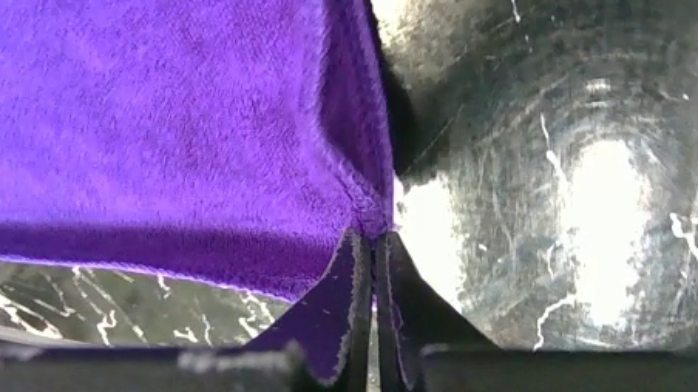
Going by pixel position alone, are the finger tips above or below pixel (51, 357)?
In the frame, the finger tips are above pixel (51, 357).
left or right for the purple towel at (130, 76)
Confirmed: left.
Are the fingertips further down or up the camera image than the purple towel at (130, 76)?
The fingertips are further down in the camera image.
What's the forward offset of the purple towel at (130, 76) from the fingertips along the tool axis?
1.1 inches or so.
